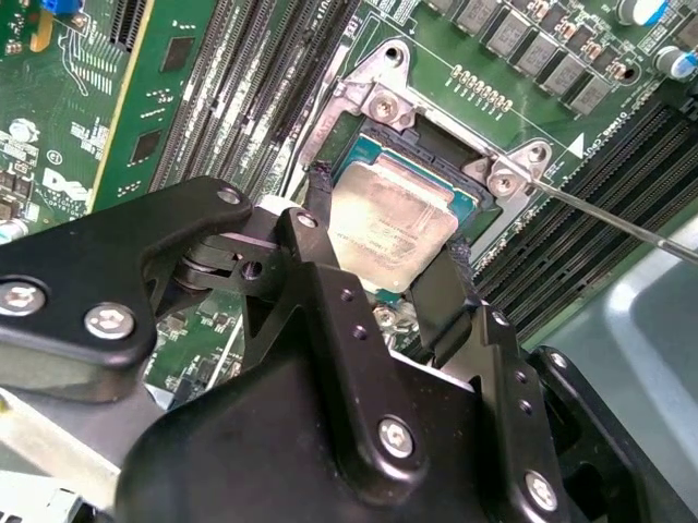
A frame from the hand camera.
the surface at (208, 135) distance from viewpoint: 138 mm
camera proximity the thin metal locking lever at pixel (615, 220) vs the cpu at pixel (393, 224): the thin metal locking lever
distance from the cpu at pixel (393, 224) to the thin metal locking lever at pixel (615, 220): 64 mm
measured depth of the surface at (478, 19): 115 mm
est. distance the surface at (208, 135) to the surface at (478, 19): 86 mm
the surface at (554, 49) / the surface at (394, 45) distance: 44 mm
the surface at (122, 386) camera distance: 60 mm
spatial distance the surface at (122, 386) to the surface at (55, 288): 17 mm
